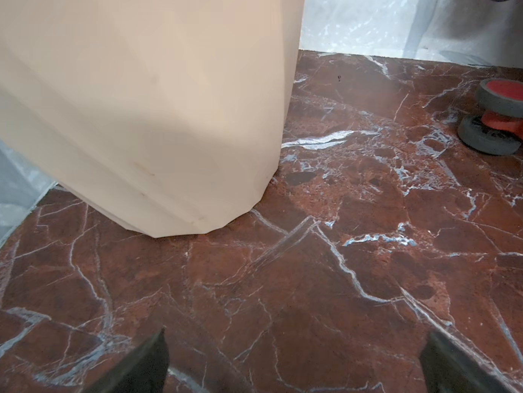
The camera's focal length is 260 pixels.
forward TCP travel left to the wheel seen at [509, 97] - 16.9 centimetres
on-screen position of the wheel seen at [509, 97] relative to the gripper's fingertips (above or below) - Above
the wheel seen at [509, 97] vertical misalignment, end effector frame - 6.4 centimetres up
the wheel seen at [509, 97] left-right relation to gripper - Right
